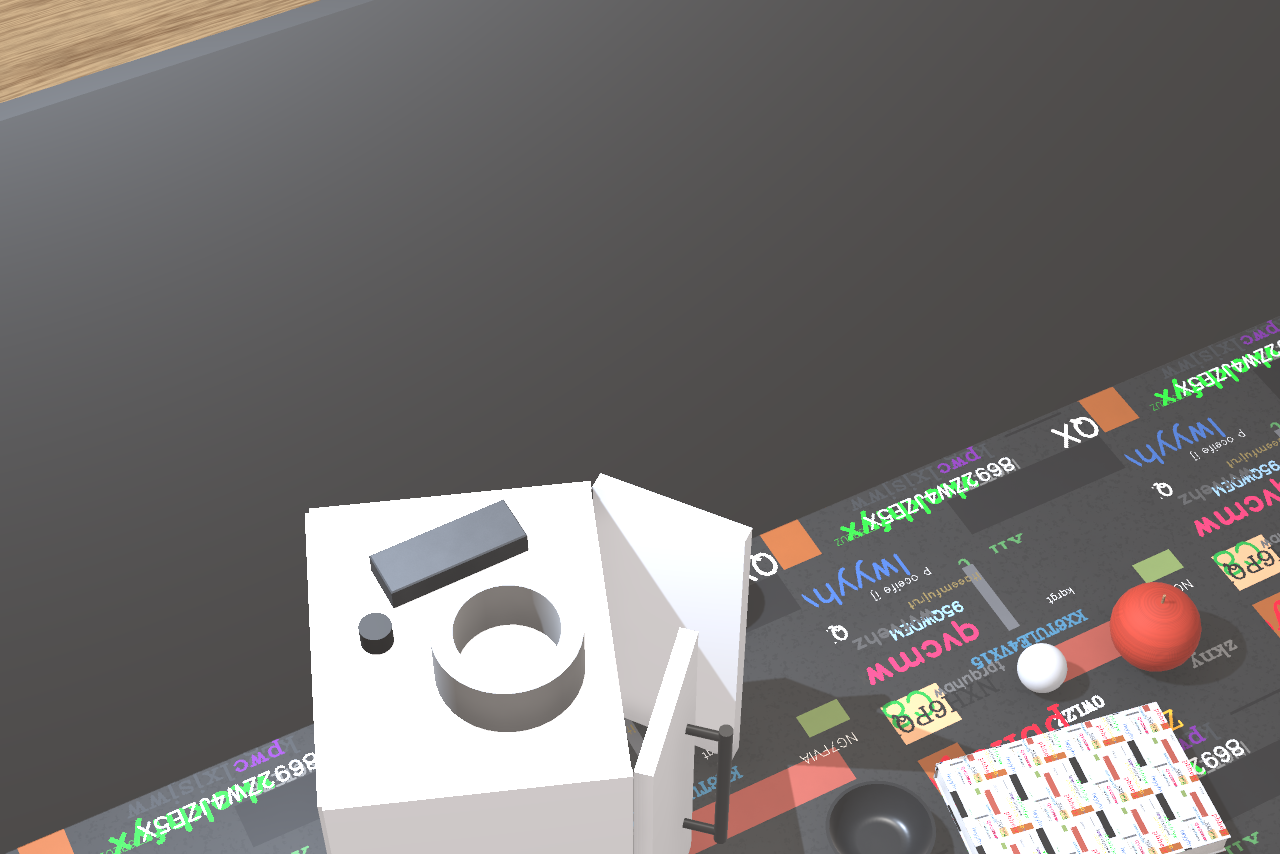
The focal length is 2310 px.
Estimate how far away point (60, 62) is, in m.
3.74
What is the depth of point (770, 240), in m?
2.36
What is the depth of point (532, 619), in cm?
166.0
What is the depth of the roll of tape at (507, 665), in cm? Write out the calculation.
Real size ~ 11.7 cm
Edge pixels: (503, 568), (511, 731)
Apparent size = sqrt((511 - 503)**2 + (731 - 568)**2) = 163 px
Depth = focal length * real size / apparent size = 2310 * 11.7 / 163 = 165.8 cm
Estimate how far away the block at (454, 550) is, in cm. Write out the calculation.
Real size ~ 11.3 cm
Edge pixels: (379, 583), (518, 523)
Apparent size = sqrt((518 - 379)**2 + (583 - 523)**2) = 151 px
Depth = focal length * real size / apparent size = 2310 * 11.3 / 151 = 172.9 cm
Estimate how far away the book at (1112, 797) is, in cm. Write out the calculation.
Real size ~ 20.6 cm
Edge pixels: (963, 840), (1196, 774)
Apparent size = sqrt((1196 - 963)**2 + (840 - 774)**2) = 242 px
Depth = focal length * real size / apparent size = 2310 * 20.6 / 242 = 196.6 cm
